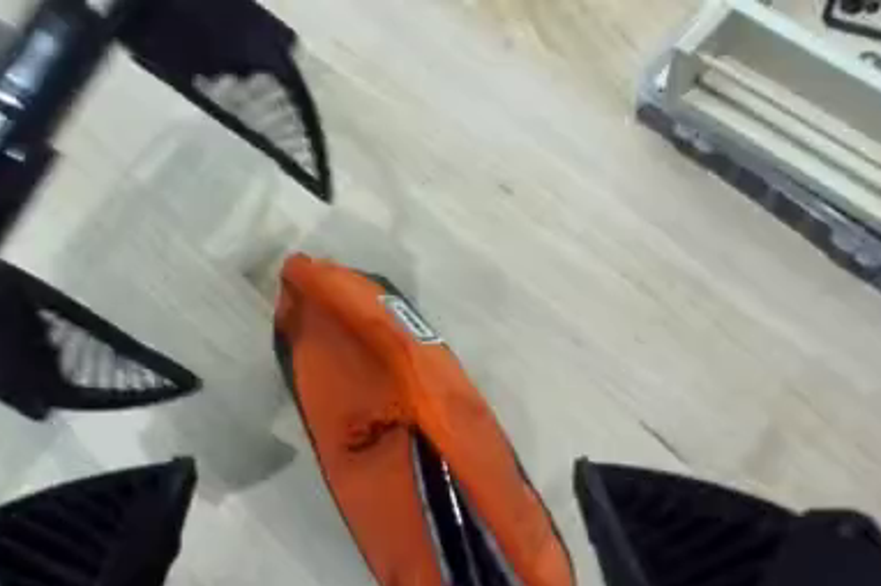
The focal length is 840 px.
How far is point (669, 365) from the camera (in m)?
0.455
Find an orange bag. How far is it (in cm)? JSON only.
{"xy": [446, 517], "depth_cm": 37.1}
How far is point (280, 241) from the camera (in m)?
0.522
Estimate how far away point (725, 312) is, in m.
0.458
